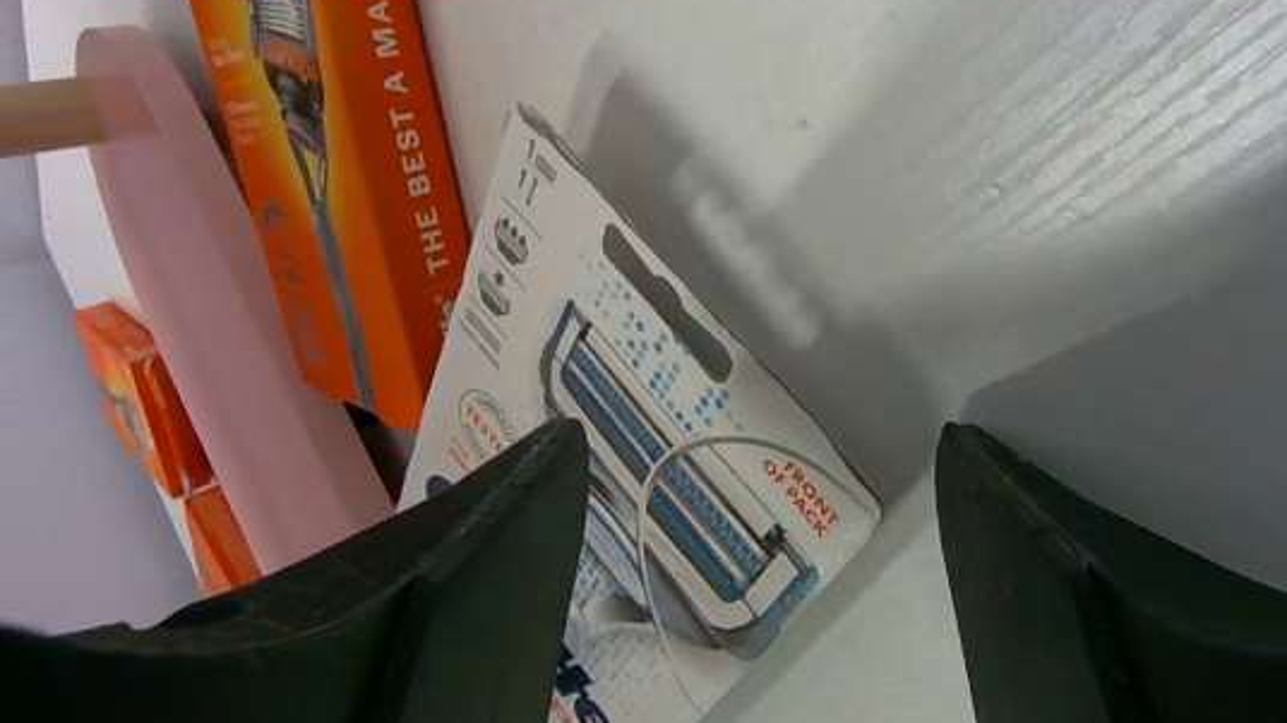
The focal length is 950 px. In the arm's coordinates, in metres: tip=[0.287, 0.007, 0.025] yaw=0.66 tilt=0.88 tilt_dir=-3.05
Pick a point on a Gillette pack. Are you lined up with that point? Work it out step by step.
Gillette pack: at (572, 325)
Going straight down, the gripper lands at: (784, 408)
Offset right in the picture: about -0.054 m
Offset up in the picture: about -0.003 m
Picture right, in the arm's axes = (cos(yaw), sin(yaw)) = (cos(0.66), sin(0.66)) = (0.790, 0.613)
Picture up, in the arm's axes = (-sin(yaw), cos(yaw)) = (-0.613, 0.790)
Move = offset right * picture right + offset up * picture up = -0.054 * (0.790, 0.613) + (-0.003) * (-0.613, 0.790) = (-0.041, -0.035) m
Goal = tip + move = (0.287, 0.007) + (-0.041, -0.035) = (0.246, -0.028) m
Length of the move = sqrt((-0.041)^2 + (-0.035)^2) = 0.054 m
Lined up (within 0.02 m)? 0.054 >= 0.02, so no
